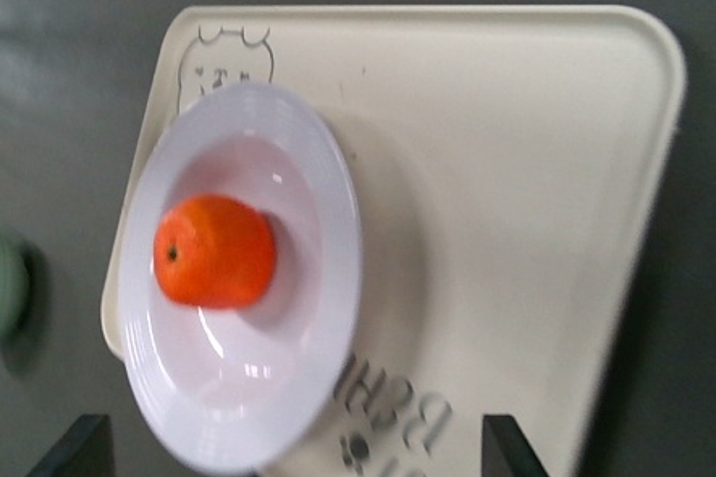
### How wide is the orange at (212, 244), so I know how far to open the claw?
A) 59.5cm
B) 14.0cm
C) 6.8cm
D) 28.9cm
C

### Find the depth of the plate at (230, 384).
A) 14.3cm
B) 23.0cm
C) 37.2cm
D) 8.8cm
C

